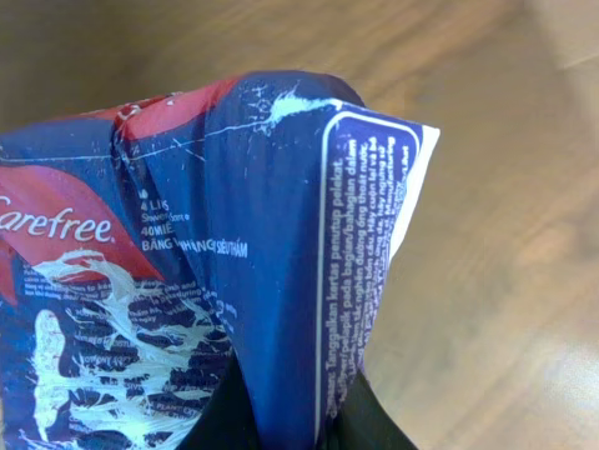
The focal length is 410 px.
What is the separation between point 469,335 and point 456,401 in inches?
2.10

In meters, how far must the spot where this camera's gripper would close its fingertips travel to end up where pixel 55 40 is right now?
0.231

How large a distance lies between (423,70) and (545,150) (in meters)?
0.153

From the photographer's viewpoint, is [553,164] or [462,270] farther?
[553,164]

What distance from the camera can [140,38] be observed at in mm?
241

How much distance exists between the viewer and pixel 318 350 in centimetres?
6.5

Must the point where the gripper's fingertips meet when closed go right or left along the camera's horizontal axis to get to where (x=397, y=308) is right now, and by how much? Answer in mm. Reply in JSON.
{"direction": "right", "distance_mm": 78}

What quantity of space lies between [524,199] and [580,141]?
4.07 inches

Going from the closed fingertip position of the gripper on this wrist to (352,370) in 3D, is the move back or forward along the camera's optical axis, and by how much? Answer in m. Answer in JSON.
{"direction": "back", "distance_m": 0.027}

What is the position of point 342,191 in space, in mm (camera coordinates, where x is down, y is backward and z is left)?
(-5, -62, -7)

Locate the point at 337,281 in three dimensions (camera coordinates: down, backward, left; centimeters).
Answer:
(0.9, -6.5, -0.6)

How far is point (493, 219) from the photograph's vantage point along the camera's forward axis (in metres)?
0.356

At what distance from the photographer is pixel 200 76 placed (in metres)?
0.255

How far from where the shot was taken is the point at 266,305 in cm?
6.6

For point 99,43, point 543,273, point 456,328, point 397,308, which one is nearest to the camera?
point 99,43

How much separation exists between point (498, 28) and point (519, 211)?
0.551 ft

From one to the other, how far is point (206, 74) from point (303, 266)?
227 millimetres

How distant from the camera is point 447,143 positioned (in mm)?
339

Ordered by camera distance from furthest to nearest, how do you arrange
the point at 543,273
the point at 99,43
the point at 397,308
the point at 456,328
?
the point at 543,273 > the point at 456,328 > the point at 397,308 > the point at 99,43

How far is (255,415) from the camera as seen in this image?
0.064 m

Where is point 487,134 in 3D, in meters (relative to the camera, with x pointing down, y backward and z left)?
(-0.079, -0.359, -0.163)

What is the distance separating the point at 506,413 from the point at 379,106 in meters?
0.277

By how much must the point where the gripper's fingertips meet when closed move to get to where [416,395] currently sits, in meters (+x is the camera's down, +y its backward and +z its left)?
(0.095, -0.216, -0.093)

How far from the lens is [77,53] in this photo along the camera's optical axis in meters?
0.225

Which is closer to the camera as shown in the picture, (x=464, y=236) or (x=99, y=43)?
(x=99, y=43)

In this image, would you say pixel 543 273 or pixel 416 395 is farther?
pixel 543 273

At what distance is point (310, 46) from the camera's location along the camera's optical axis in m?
0.290
